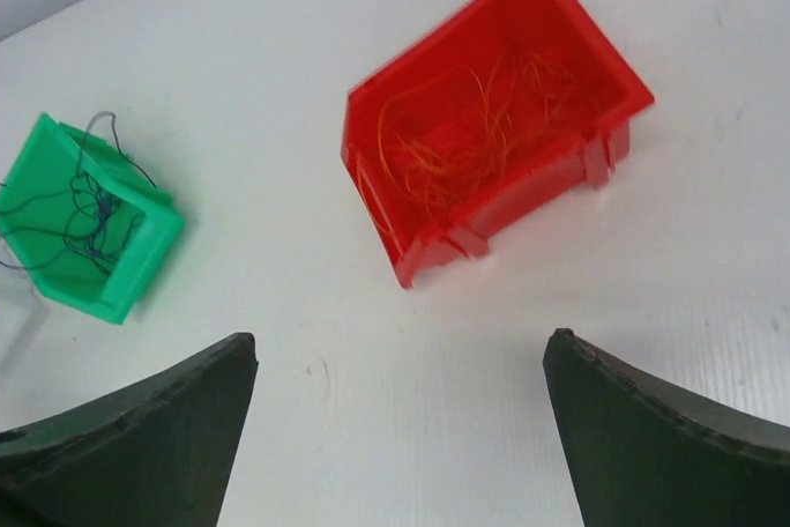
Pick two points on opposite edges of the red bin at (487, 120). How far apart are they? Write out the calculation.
Physical size ≈ 18.5 cm
Opposite edges: (361, 198), (613, 47)
Size in pixels = √((613 − 361)² + (198 − 47)²) = 294 px
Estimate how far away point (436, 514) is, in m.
0.340
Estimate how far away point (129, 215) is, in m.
0.517
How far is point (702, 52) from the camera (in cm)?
31.5
